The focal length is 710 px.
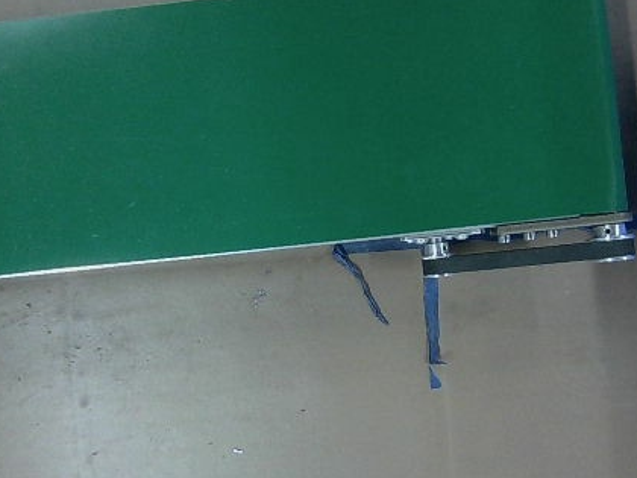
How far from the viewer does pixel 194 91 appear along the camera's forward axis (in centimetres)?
42.2

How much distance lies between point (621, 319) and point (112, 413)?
35.6cm

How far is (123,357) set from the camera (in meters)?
0.492

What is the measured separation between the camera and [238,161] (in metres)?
0.419

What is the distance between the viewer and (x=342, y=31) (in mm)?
417

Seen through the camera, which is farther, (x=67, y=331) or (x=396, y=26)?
(x=67, y=331)

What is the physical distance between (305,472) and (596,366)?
0.698ft

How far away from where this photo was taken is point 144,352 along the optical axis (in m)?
0.491

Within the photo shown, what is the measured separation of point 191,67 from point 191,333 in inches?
7.07

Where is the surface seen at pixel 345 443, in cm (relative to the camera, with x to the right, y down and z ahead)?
(1.8, 14.1, 48.2)

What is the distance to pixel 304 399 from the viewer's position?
0.484 metres

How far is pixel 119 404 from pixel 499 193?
294 mm

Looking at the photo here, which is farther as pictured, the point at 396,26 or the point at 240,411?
the point at 240,411

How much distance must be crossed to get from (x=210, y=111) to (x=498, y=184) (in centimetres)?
17.4

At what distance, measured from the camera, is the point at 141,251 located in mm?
419

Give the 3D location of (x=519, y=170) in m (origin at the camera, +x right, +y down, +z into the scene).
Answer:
(0.117, -0.040, 0.409)

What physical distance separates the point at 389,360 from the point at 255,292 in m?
0.103

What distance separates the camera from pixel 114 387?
0.492 meters

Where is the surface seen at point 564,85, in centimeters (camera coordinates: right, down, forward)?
(14.4, -8.9, 40.9)

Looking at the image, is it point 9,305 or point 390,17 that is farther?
point 9,305

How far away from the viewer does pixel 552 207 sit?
0.406 meters
